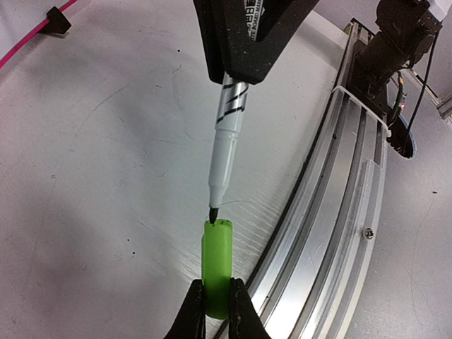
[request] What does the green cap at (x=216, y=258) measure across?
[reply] For the green cap at (x=216, y=258), the width is 1 centimetre.
